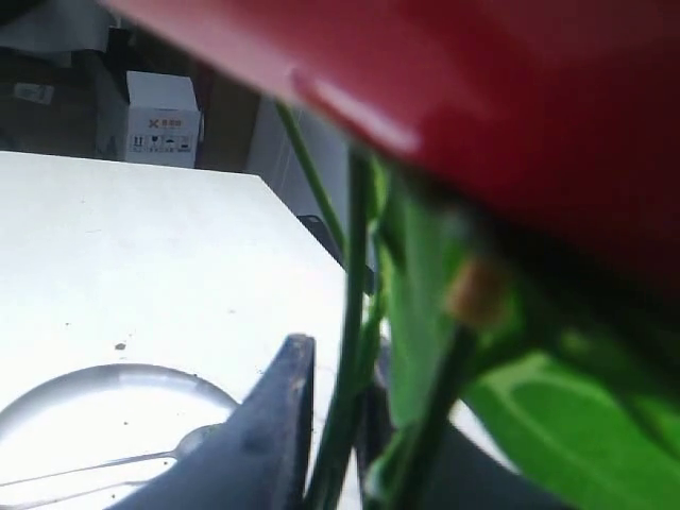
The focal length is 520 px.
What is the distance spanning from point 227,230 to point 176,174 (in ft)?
0.700

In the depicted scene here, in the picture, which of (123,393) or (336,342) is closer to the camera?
(336,342)

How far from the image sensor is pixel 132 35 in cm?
246.4

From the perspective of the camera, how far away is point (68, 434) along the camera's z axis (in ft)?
1.312

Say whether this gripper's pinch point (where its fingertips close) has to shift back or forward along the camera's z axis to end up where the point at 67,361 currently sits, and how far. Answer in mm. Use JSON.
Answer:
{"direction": "forward", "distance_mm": 349}

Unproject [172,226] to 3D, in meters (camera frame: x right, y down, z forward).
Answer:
(-0.239, -0.009, 0.758)

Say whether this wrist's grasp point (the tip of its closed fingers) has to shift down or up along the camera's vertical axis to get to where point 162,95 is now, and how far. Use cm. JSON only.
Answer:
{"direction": "up", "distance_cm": 51.0}

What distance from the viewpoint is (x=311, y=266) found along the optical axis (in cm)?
77.4

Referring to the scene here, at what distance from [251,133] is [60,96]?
75.9cm

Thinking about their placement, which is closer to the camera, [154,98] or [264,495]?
[264,495]

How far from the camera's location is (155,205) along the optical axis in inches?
31.74

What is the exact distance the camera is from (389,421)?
8.1 centimetres

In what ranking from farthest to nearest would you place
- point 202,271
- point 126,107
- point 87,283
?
point 126,107
point 202,271
point 87,283

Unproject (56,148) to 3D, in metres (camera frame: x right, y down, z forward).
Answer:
(-0.987, -0.297, 1.855)

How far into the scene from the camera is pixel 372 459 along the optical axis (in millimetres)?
71

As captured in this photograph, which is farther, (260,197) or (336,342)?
(260,197)

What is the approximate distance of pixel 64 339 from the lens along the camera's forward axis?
49.5cm

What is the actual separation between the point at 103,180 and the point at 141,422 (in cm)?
51.6

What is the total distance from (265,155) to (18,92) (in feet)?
3.158

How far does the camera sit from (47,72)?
2057 mm

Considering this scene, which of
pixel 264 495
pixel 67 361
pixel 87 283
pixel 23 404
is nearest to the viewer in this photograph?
pixel 264 495

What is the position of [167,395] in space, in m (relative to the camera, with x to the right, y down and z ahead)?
(-0.149, 0.143, 0.461)

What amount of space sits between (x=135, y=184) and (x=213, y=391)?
0.498 metres

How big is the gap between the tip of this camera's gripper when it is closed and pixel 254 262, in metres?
0.621

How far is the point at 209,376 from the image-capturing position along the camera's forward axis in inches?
19.86

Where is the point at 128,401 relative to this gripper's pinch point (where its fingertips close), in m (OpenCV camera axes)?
(-0.176, 0.110, 0.324)

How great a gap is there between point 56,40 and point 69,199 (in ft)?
5.077
